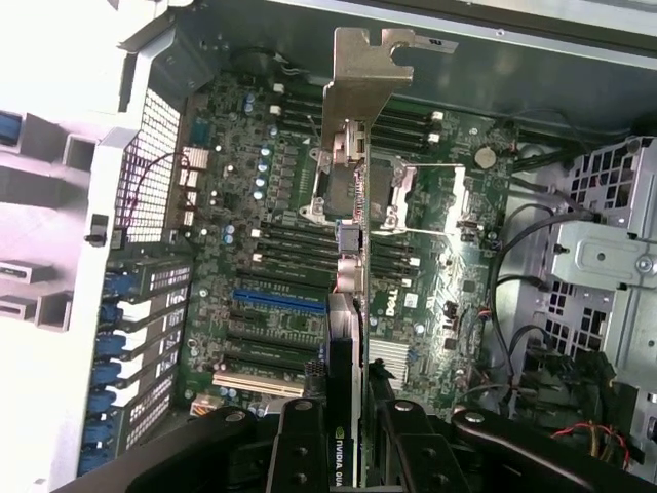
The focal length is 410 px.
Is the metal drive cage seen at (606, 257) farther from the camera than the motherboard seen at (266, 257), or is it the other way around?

the motherboard

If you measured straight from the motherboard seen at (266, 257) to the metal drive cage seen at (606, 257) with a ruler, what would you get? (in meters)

0.281 meters

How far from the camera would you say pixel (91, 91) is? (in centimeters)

40.3 centimeters

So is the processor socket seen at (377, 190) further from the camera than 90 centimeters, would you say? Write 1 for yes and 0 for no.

0

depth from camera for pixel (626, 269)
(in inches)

12.1 inches

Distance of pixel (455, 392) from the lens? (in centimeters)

39.2 centimeters

